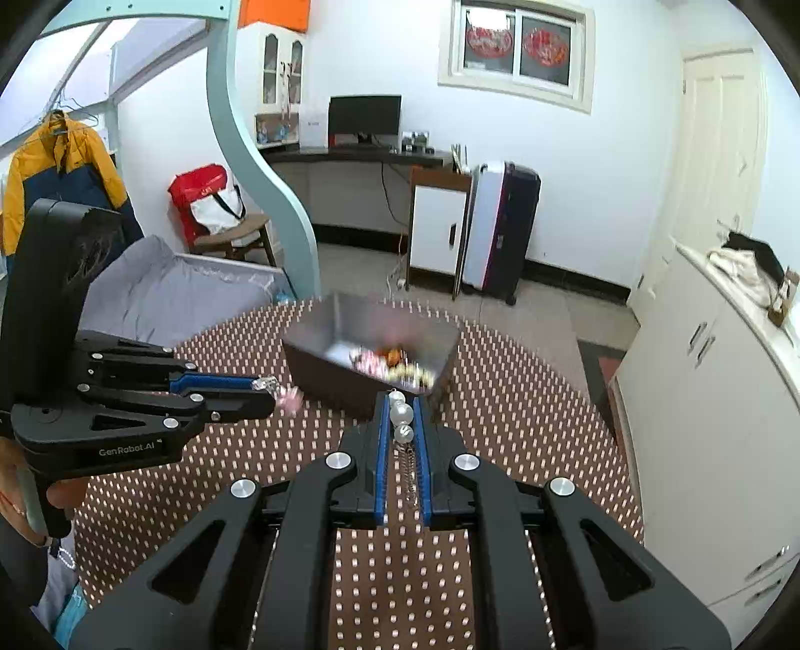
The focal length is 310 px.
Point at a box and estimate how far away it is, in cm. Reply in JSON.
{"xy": [345, 321], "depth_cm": 34.4}
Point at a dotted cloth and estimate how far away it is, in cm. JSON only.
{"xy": [401, 578], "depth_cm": 16.1}
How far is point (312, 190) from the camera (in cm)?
224.5
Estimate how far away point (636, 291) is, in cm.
179.9
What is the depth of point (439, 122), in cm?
169.9
